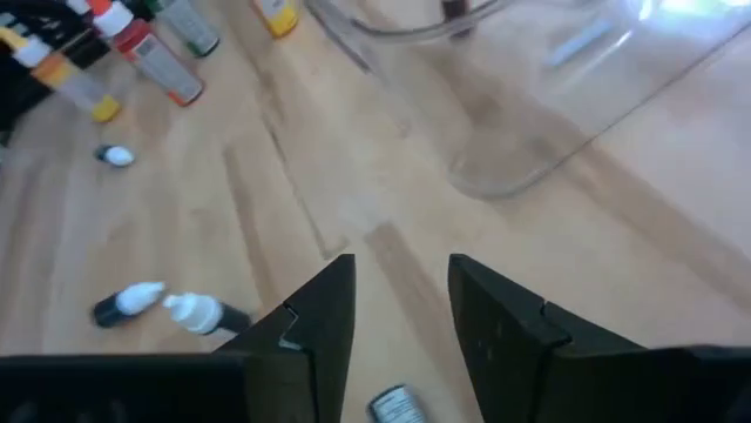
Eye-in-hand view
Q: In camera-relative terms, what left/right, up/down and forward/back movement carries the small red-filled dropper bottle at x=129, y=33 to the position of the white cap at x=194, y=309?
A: 12.1 cm to the right; 19.9 cm down; 13.9 cm back
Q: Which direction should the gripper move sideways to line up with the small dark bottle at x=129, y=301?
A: Left
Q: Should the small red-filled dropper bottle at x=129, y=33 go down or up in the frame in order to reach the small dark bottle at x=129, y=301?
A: Down
